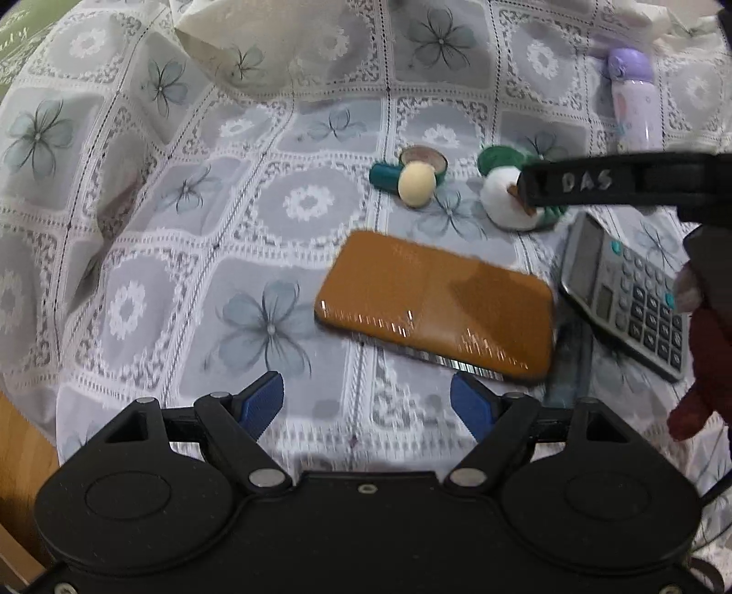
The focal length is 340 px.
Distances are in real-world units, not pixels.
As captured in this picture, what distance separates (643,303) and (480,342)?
164 mm

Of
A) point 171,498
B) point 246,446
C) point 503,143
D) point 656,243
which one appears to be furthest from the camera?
point 503,143

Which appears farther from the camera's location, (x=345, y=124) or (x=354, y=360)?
(x=345, y=124)

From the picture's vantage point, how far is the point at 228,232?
0.26 m

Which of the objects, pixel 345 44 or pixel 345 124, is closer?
pixel 345 44

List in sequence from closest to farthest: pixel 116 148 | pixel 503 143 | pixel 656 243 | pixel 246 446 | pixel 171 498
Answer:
pixel 171 498, pixel 246 446, pixel 116 148, pixel 656 243, pixel 503 143

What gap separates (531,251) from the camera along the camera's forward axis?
261 mm

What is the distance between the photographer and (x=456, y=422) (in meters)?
0.17

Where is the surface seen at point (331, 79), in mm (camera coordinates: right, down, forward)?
(-45, -260, 343)

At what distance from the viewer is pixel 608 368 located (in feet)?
0.63

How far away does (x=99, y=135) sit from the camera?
0.664 feet

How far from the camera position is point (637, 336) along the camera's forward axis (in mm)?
198

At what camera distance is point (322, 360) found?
202 millimetres

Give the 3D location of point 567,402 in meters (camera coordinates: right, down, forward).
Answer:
(0.109, 0.057, 0.159)

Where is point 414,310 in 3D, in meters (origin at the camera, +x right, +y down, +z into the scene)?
(0.027, 0.007, 0.205)

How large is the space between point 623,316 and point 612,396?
0.07 m

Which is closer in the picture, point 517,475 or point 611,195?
point 517,475

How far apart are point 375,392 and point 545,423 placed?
11.8 centimetres

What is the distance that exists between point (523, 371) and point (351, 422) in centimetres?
10.3

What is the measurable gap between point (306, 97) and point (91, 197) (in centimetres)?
27.8

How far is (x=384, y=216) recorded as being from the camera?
283 mm

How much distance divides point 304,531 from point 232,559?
0.044ft

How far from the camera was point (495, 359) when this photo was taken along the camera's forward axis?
0.613ft
